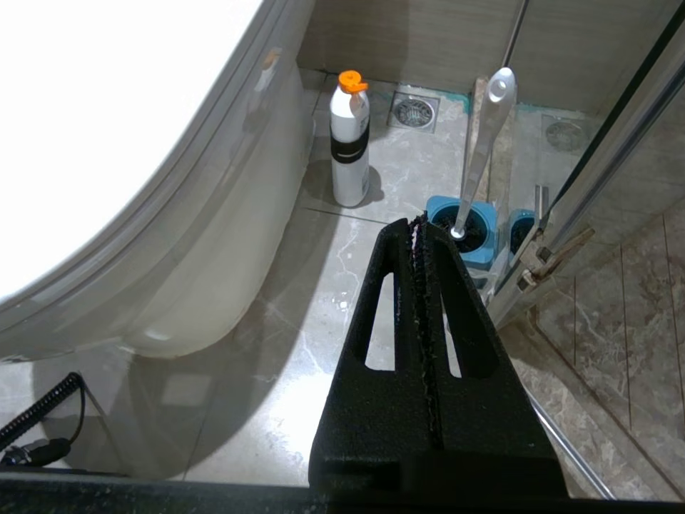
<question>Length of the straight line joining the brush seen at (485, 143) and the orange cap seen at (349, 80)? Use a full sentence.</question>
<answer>The direct distance between the brush seen at (485, 143) and the orange cap seen at (349, 80) works out to 238mm.</answer>
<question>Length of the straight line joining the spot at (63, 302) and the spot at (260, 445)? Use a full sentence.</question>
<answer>The direct distance between the spot at (63, 302) and the spot at (260, 445) works out to 404mm.</answer>
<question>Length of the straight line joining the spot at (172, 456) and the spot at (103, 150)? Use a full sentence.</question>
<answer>The direct distance between the spot at (172, 456) and the spot at (103, 150) works out to 479mm.</answer>
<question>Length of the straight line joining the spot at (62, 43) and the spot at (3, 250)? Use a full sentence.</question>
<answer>The direct distance between the spot at (62, 43) and the spot at (3, 250) works out to 197mm.</answer>
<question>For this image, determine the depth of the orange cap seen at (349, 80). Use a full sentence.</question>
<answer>The distance from the camera to the orange cap seen at (349, 80) is 611mm.</answer>
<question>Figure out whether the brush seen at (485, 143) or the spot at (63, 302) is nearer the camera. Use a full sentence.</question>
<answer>Between the spot at (63, 302) and the brush seen at (485, 143), the one more in the foreground is the spot at (63, 302).</answer>
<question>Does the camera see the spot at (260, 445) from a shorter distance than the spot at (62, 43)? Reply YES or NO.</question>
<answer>NO.</answer>
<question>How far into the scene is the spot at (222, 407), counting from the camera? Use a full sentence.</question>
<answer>The depth of the spot at (222, 407) is 684mm.</answer>
